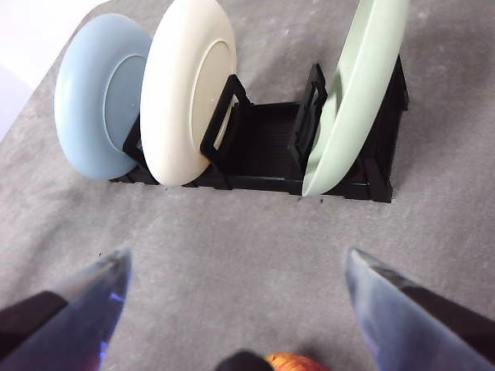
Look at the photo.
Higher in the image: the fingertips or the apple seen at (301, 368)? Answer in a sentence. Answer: In the image, the fingertips appear higher than the apple seen at (301, 368).
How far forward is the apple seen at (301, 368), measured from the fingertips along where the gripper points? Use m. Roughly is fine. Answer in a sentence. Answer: To be level with the apple seen at (301, 368), the gripper must still advance 0.07 m.
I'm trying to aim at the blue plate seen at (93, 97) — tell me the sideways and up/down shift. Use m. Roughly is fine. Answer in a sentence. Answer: Aligning the claw with the blue plate seen at (93, 97) in the gripper frame takes 0.15 m to the left and 0.02 m up.
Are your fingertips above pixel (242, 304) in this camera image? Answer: Yes.
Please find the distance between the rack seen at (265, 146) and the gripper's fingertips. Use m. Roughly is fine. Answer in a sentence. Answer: From the end effector fingertips to the rack seen at (265, 146) it is 0.32 m.
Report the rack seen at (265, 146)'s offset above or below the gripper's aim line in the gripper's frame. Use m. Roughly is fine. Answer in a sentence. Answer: For the arm to point straight at the rack seen at (265, 146), its up/down shift in the gripper frame is 0.04 m down.
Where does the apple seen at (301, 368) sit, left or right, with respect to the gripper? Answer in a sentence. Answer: Relative to the gripper, the apple seen at (301, 368) is on the right.
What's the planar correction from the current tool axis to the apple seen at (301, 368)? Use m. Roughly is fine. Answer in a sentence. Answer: In the gripper frame, pointing the fingers straight at the apple seen at (301, 368) calls for a shift of 0.04 m to the right and 0.13 m down.
